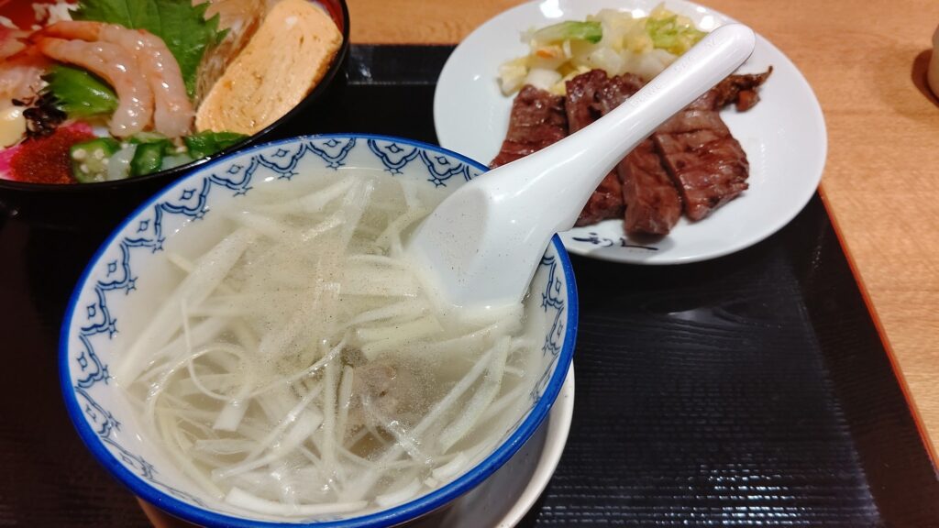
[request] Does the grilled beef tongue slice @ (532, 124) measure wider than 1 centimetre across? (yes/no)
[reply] yes
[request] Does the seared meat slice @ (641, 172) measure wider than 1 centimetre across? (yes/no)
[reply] yes
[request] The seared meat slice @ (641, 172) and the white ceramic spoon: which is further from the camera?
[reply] the seared meat slice
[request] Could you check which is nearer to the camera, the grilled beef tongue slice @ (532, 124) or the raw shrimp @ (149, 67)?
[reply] the raw shrimp
